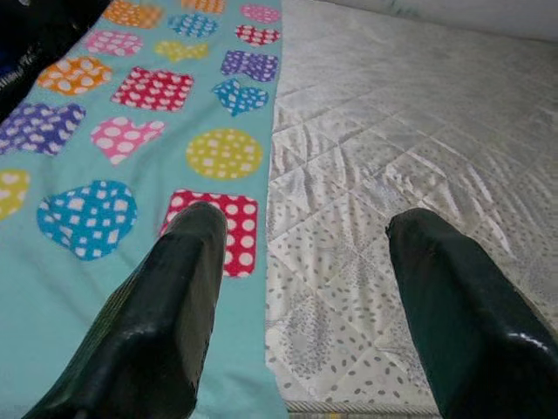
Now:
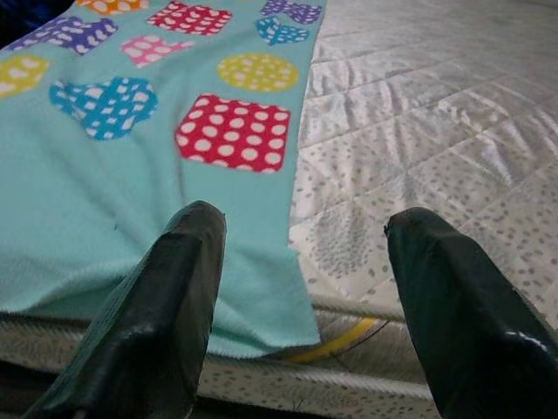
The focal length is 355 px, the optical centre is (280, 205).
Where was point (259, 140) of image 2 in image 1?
[232, 240]
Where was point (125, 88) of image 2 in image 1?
[104, 193]
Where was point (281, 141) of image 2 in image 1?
[251, 239]
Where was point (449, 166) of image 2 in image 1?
hidden
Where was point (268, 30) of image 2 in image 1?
[230, 97]
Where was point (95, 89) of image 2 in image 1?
[76, 199]
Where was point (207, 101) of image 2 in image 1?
[181, 199]
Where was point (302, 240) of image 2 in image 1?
[276, 344]
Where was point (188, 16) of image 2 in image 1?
[152, 86]
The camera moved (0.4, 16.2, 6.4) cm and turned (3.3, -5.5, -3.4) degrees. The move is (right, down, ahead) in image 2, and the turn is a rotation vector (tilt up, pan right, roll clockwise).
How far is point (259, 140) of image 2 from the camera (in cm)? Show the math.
In image 1: (232, 240)
Lens distortion: small
Without the rotation = (232, 240) rotated by (-3.3, 5.5, 3.4) degrees = (264, 258)
Shift in y = 258 − 140 = 118 px
Pixels from centre = 258 − 205 = 53 px
Depth = (focal length × move down − pixels from centre × move ahead) / shift = (355 × 16.2 − 53 × 6.4) / 118 = (5751 − 339.2) / 118 = 5411.8 / 118 = 45.9 cm
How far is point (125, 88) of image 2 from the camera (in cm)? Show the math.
In image 1: (104, 193)
Lens distortion: small
Without the rotation = (104, 193) rotated by (-3.3, 5.5, 3.4) degrees = (145, 205)
Shift in y = 205 − 88 = 117 px
Pixels from centre = 205 − 205 = 0 px
Depth = (focal length × move down − pixels from centre × move ahead) / shift = (355 × 16.2 − 0 × 6.4) / 117 = (5751 − 0) / 117 = 5751 / 117 = 49.2 cm
